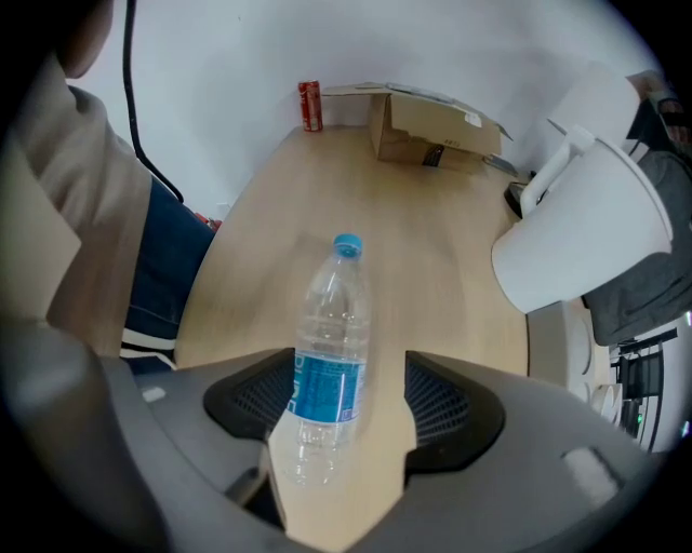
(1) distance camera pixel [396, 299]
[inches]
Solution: 8 in
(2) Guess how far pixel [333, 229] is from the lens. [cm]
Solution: 26 cm
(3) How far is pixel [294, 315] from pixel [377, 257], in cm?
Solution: 14 cm
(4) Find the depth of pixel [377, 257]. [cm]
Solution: 23 cm
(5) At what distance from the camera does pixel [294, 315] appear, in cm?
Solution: 20 cm
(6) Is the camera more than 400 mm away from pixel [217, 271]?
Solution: No
